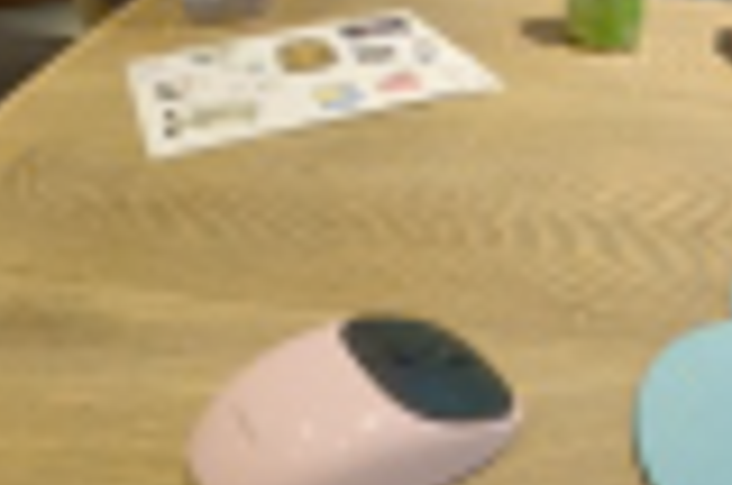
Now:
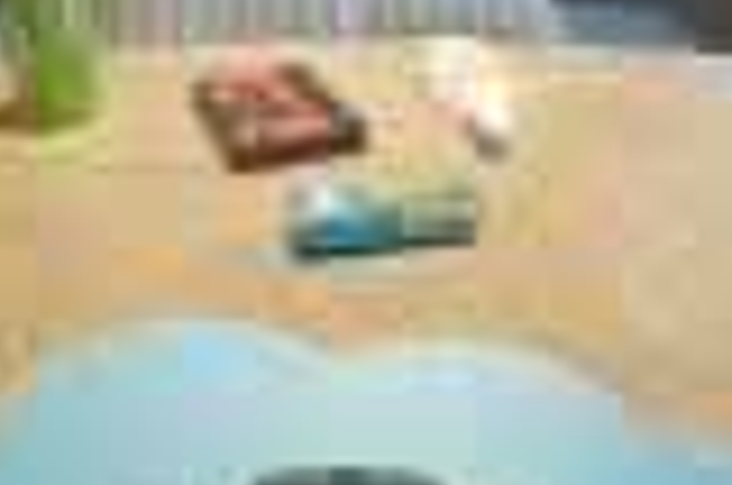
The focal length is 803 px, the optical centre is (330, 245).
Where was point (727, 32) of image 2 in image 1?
out of view
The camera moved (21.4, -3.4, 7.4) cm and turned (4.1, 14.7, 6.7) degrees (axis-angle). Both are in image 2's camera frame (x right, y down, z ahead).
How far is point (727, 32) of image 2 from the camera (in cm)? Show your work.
In image 1: out of view, so can't triangulate
Depth by eye ≈ 121.1 cm
